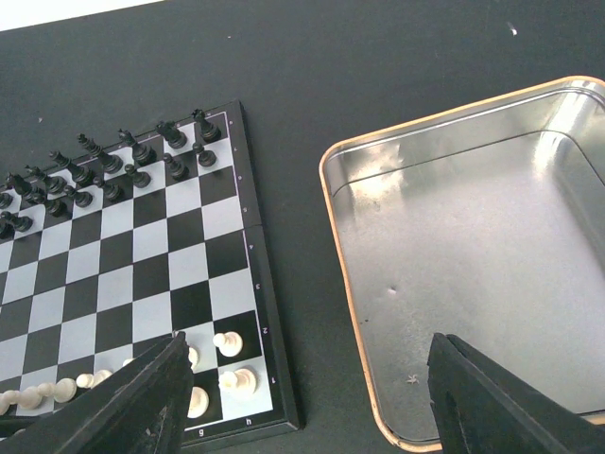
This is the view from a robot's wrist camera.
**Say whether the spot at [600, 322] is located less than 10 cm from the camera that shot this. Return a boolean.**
false

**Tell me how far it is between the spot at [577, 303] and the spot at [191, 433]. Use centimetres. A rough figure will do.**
approx. 25 cm

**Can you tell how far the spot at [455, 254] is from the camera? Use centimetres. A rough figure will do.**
approx. 25 cm

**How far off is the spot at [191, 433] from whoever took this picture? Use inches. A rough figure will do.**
approx. 9 in

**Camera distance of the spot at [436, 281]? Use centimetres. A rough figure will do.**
approx. 25 cm

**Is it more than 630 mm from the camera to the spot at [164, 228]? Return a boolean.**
false

